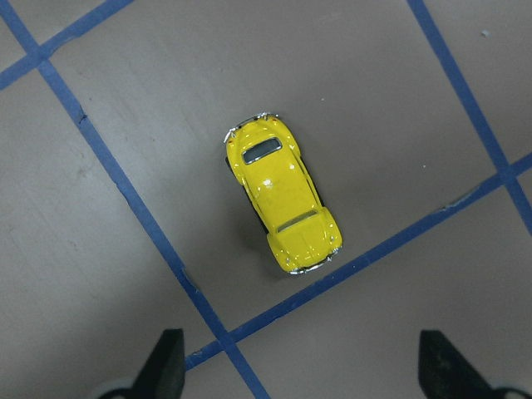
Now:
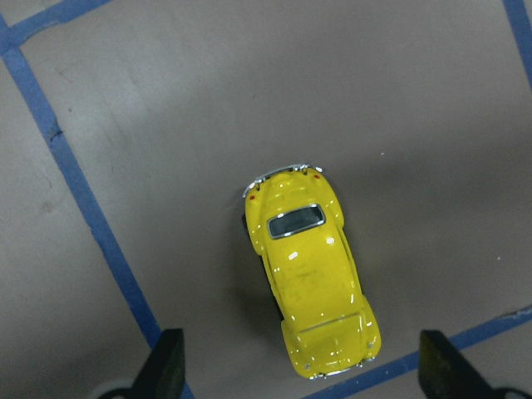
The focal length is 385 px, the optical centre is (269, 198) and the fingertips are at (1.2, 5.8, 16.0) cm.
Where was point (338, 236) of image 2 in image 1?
[293, 157]
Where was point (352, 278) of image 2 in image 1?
[306, 184]
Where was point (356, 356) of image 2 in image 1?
[323, 248]
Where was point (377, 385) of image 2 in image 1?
[349, 277]
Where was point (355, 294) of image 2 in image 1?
[312, 198]
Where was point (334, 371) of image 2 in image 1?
[311, 265]
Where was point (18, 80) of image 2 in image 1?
[50, 82]
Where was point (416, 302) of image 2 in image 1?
[368, 208]
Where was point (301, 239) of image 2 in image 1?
[266, 161]
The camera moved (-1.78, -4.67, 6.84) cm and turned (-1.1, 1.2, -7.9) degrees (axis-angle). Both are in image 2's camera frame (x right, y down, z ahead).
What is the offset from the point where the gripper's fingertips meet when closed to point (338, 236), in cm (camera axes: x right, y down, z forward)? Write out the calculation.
In image 1: (293, 157)
Lens distortion: small
With the camera's turn undone = (293, 157) rotated by (1.1, -1.2, 7.9) degrees = (291, 153)
Disparity in y = 153 − 236 = -83 px
Pixels from centre = 153 − 198 = -45 px
Depth = (focal length × move down − pixels from centre × move ahead) ÷ disparity = (385 × (-4.67) − (-45) × 6.84) ÷ (-83) = (-1797.95 − (-307.8)) ÷ (-83) = -1490.15 ÷ (-83) = 18.0 cm
Right of the camera = (x − centre x) × depth ÷ focal length = (338 − 269) × 18.0 ÷ 385 = 3.2 cm
Down from the camera = (y − centre y) × depth ÷ focal length = (236 − 198) × 18.0 ÷ 385 = 1.8 cm
Offset = (right, down, depth) − fingertips = (3.2, 1.8, 18.0) − (1.2, 5.8, 16.0) = (2.0, -4.0, 2.0) cm
Between the fingers? no
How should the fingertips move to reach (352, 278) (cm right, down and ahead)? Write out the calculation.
In image 1: (306, 184)
Lens distortion: small
With the camera's turn undone = (306, 184) rotated by (1.1, -1.2, 7.9) degrees = (300, 181)
Disparity in y = 181 − 278 = -97 px
Pixels from centre = 181 − 198 = -17 px
Depth = (focal length × move down − pixels from centre × move ahead) ÷ disparity = (385 × (-4.67) − (-17) × 6.84) ÷ (-97) = (-1797.95 − (-116.28)) ÷ (-97) = -1681.67 ÷ (-97) = 17.3 cm
Right of the camera = (x − centre x) × depth ÷ focal length = (352 − 269) × 17.3 ÷ 385 = 3.7 cm
Down from the camera = (y − centre y) × depth ÷ focal length = (278 − 198) × 17.3 ÷ 385 = 3.6 cm
Offset = (right, down, depth) − fingertips = (3.7, 3.6, 17.3) − (1.2, 5.8, 16.0) = (2.5, -2.2, 1.3) cm
Between the fingers? no
